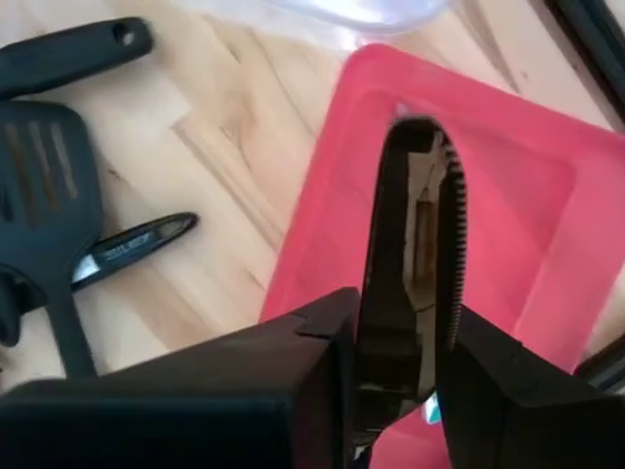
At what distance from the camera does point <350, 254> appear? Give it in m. 0.304 m
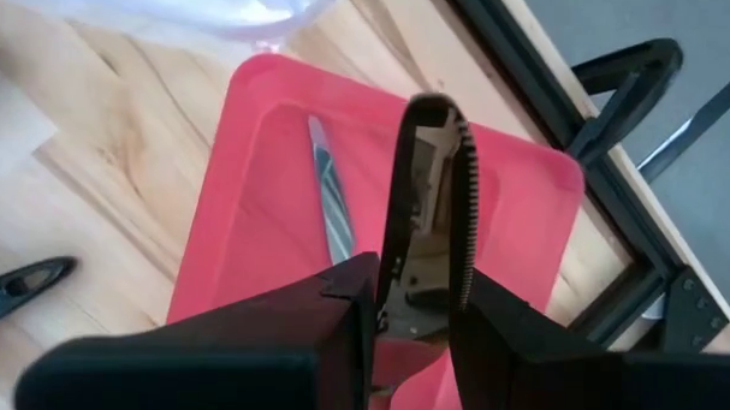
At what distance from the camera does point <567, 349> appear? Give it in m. 0.058 m
